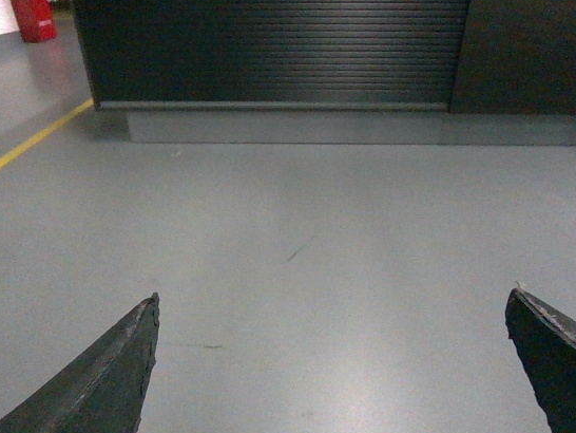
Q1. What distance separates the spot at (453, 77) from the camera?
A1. The depth is 63 inches.

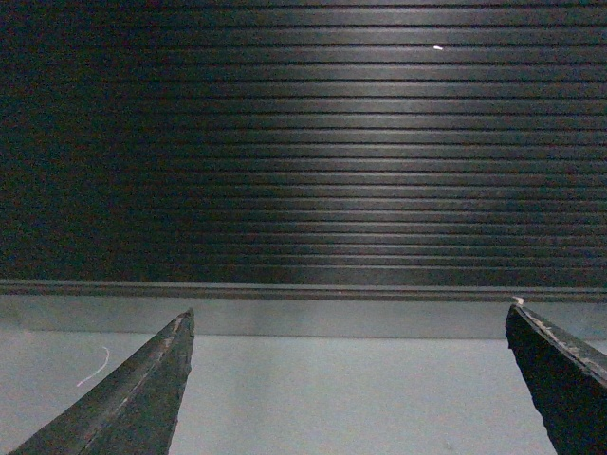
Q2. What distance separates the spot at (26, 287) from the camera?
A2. The depth is 28 inches.

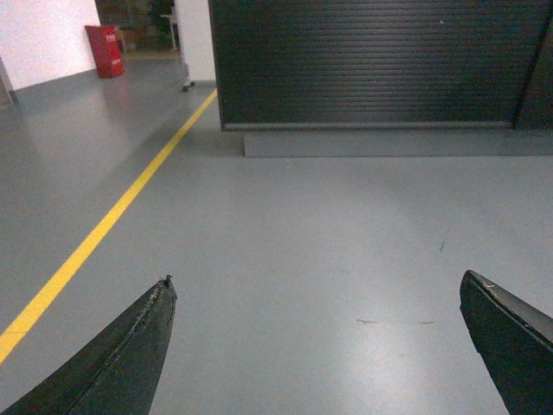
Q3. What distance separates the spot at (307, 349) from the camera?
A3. The depth is 29 inches.

